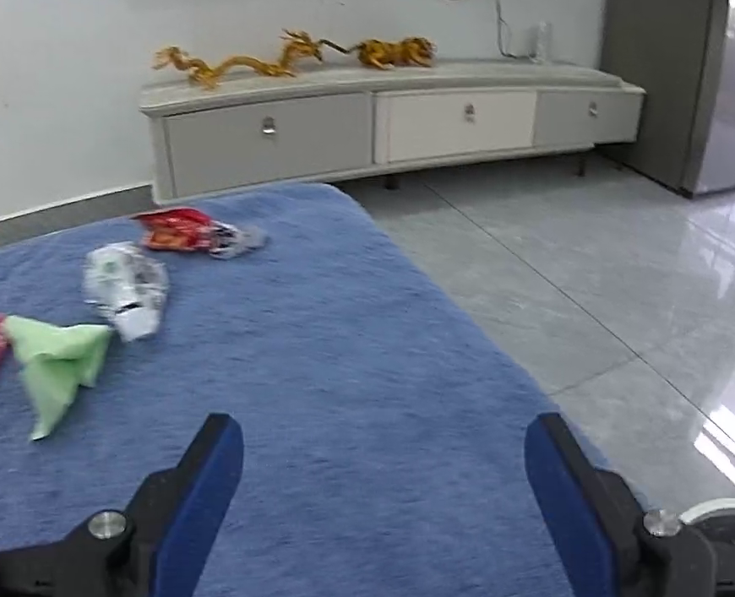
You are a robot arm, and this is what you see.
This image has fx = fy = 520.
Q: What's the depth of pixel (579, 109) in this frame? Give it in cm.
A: 169.2 cm or so.
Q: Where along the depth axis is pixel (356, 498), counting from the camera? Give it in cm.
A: Estimated at 23.2 cm.
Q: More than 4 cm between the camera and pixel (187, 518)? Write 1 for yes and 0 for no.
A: 1
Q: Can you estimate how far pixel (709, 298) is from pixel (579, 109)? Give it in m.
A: Estimated: 0.872 m.
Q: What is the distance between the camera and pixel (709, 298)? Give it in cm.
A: Estimated at 118.7 cm.
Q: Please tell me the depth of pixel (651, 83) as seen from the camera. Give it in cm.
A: Its depth is about 173.2 cm.
